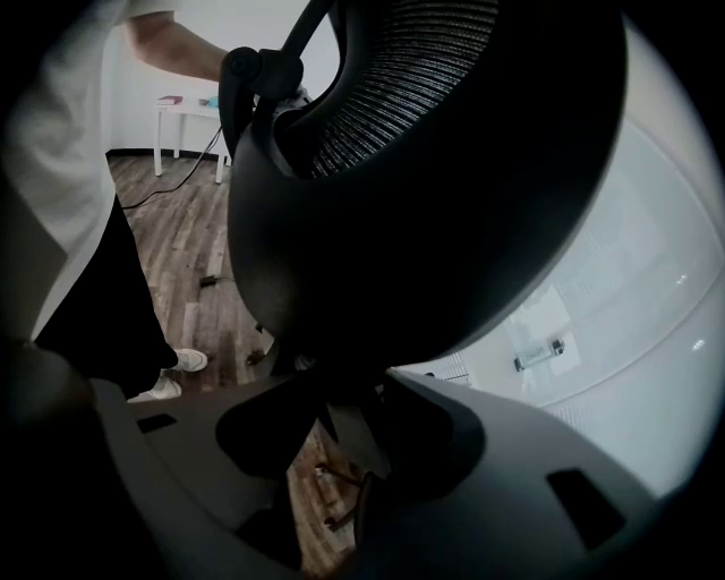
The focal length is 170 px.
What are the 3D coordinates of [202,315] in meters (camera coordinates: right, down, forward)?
(-0.958, 0.166, 0.816)

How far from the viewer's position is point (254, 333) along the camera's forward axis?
3.126ft

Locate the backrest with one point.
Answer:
(431,170)

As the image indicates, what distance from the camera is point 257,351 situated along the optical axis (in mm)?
907

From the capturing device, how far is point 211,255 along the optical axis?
102.3 centimetres

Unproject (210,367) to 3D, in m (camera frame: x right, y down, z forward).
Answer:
(-0.819, 0.435, 0.708)

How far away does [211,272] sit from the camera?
97.0 cm

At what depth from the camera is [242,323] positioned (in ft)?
3.098

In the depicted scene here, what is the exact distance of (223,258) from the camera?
1.070 metres

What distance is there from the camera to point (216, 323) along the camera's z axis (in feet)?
2.781

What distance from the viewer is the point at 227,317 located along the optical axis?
90.1 centimetres
